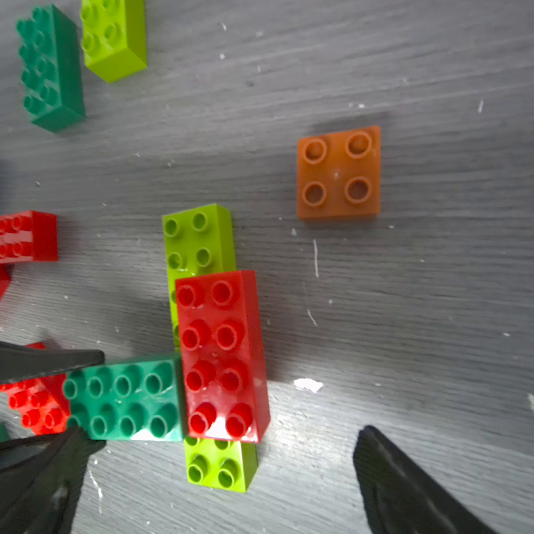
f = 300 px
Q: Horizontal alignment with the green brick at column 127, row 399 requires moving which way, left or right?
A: Left
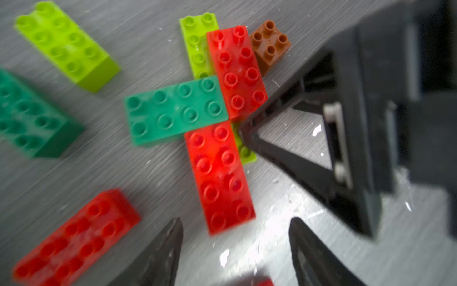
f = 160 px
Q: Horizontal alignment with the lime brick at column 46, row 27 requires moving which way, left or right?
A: Left
